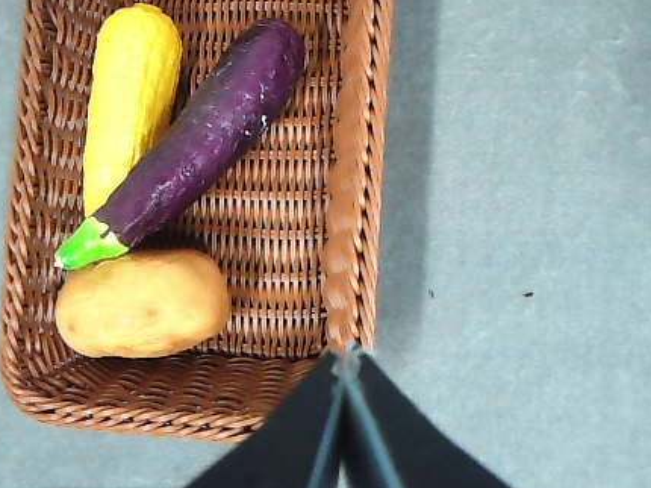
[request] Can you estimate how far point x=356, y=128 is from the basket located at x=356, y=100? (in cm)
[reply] 1.4 centimetres
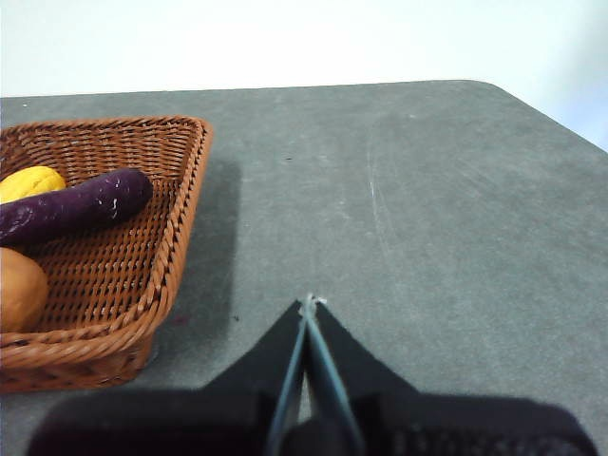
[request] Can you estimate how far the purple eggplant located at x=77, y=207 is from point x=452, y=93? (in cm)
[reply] 59.8 centimetres
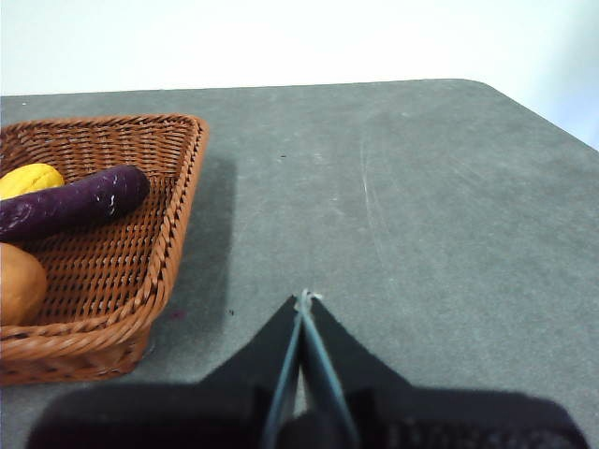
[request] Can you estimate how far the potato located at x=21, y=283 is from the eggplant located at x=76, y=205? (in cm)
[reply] 8.0 centimetres
